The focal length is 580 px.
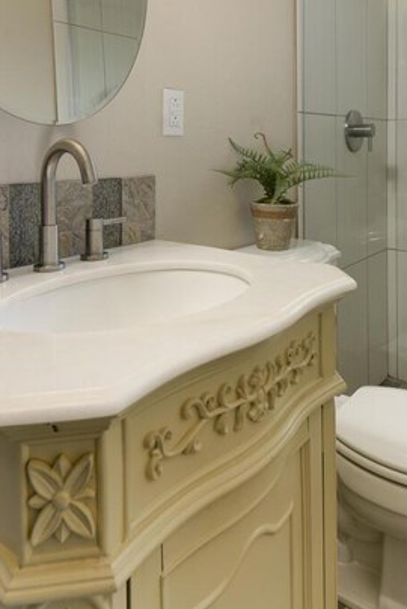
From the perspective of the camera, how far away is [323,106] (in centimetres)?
174

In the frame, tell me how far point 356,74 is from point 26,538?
1681 mm

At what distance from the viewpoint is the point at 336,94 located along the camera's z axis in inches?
69.6

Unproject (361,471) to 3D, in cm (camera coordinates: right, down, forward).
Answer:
(35, 34, 139)

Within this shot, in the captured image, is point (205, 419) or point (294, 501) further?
point (294, 501)

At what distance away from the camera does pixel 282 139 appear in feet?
5.40

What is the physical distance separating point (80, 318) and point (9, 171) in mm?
277

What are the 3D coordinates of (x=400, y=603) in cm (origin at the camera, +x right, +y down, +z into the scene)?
(45, 64, 150)

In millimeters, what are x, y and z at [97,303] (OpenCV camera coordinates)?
(-175, -14, 1013)

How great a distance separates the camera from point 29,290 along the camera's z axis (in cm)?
89

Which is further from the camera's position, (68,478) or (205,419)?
(205,419)

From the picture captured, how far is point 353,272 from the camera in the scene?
75.1 inches

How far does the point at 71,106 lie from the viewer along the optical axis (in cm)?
104

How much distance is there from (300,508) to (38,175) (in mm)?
691

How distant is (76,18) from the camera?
1.02 m

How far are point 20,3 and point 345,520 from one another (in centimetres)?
145

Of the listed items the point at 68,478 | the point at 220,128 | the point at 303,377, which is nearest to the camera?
the point at 68,478

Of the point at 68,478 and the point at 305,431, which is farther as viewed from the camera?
the point at 305,431

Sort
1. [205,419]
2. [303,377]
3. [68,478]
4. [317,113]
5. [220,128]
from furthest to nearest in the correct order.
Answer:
[317,113] → [220,128] → [303,377] → [205,419] → [68,478]

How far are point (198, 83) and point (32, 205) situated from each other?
21.5 inches

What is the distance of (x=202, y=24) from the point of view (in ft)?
4.26

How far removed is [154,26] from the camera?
1.18m

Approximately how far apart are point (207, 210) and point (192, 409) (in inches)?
32.0
